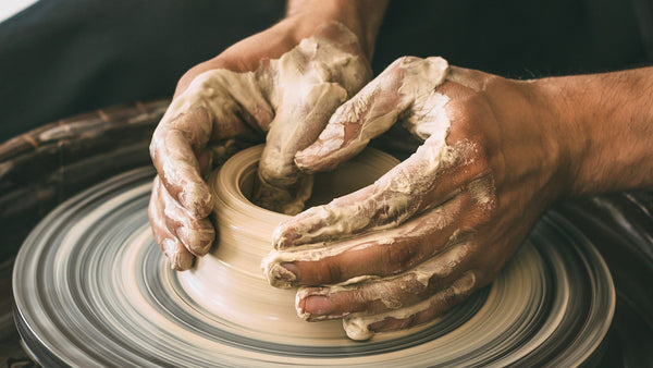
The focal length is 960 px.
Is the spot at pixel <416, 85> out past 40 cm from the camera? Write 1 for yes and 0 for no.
1
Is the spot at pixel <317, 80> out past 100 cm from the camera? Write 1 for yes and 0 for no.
0
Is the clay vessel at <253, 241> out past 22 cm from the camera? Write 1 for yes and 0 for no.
1
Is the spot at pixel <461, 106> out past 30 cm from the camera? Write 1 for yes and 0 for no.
1
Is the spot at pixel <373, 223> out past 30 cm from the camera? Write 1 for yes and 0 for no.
1
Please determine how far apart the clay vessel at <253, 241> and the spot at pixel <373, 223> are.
7.0 cm
